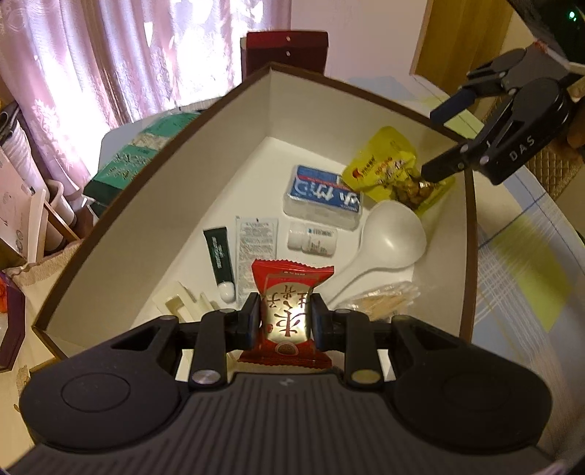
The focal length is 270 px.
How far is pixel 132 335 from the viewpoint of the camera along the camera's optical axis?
0.240 feet

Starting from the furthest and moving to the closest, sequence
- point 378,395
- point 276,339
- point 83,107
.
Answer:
point 83,107 > point 276,339 > point 378,395

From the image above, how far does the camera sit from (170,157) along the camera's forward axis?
0.189 metres

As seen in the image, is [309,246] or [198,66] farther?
[198,66]

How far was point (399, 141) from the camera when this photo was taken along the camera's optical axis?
0.244 meters

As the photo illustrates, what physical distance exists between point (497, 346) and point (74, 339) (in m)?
0.402

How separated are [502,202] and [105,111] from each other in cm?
144.1

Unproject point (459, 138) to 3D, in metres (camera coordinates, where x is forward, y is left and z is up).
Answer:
(0.240, -0.189, 0.102)

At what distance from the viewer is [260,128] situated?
326mm

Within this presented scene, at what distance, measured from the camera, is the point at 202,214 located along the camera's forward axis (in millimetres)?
281

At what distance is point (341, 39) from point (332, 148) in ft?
2.506

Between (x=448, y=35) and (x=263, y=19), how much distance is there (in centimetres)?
87.1

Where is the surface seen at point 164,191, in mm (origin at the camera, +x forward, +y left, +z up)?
(200, 97, 33)

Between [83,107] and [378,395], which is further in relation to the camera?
[83,107]

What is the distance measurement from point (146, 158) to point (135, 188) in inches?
7.05

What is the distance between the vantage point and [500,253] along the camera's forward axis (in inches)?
11.50

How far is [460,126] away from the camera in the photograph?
0.462m

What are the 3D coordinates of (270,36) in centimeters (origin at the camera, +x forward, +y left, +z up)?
(26.1, 1.9, 23.1)

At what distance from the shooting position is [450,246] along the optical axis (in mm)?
201

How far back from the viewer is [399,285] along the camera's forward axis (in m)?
0.238

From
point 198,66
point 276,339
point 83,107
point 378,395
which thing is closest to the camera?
point 378,395

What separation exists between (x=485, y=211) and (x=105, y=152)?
0.615m

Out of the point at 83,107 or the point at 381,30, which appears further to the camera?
the point at 83,107
